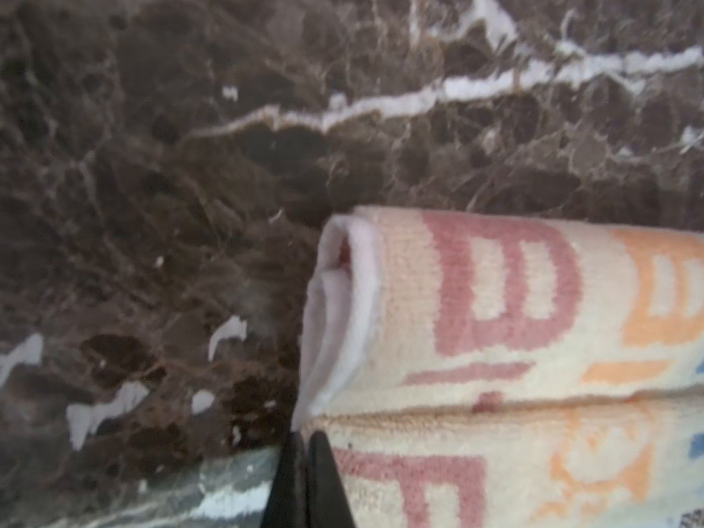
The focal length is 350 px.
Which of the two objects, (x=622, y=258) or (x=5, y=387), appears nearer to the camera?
(x=5, y=387)

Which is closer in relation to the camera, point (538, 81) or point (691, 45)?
point (538, 81)

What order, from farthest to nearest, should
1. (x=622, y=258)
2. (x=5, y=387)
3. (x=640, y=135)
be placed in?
(x=640, y=135)
(x=622, y=258)
(x=5, y=387)

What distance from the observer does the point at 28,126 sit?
0.201 feet

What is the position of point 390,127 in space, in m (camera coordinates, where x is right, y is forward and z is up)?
(0.010, 0.095, 0.034)

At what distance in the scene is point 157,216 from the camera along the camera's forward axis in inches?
2.96

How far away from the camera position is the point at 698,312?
120mm

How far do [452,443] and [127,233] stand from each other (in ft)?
0.33

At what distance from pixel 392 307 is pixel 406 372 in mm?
18

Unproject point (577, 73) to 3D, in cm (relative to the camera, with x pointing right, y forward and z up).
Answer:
(6.8, 11.7, 5.5)

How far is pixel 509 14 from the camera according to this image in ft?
0.34

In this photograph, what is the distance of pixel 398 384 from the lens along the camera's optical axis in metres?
0.09

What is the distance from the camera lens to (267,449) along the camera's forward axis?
0.331 ft

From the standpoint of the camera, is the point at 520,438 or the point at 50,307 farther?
the point at 520,438

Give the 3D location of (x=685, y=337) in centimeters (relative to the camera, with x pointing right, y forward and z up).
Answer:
(9.9, 12.2, -2.1)

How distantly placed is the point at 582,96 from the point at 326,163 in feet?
0.29

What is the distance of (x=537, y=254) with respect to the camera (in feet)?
0.32

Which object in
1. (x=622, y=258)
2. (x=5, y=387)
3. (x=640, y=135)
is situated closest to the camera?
(x=5, y=387)

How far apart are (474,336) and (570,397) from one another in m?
0.05

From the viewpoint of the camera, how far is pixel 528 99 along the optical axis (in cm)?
11.1

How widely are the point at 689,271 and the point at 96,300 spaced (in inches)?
6.42

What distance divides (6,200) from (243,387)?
6.8 centimetres

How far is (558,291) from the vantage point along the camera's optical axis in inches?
3.79
